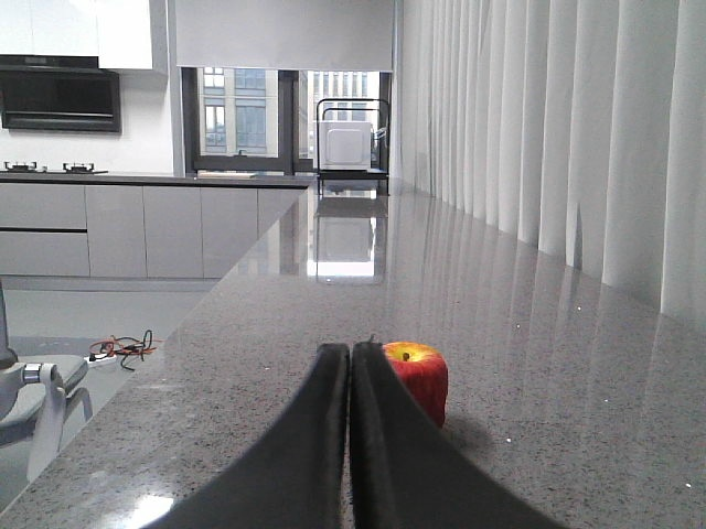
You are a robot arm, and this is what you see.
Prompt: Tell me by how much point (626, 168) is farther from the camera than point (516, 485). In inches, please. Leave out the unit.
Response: 20.3

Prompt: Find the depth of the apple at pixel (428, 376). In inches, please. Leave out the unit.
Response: 15.5

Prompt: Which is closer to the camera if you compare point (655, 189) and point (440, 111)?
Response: point (655, 189)

